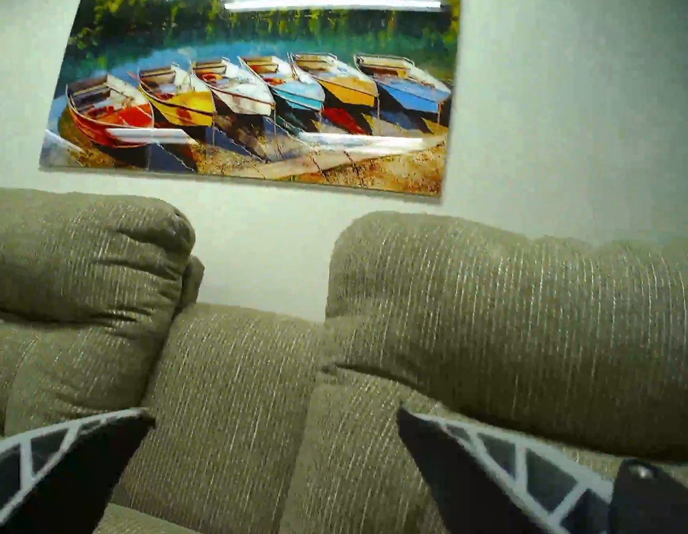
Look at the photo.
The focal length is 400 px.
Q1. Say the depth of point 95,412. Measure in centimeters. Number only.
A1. 52

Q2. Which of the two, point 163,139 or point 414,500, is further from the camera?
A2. point 163,139

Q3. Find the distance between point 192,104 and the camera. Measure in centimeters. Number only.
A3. 104

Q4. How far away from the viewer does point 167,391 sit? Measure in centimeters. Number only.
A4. 60

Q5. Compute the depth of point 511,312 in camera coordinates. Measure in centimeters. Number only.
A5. 45

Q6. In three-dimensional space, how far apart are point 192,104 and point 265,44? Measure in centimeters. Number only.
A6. 25

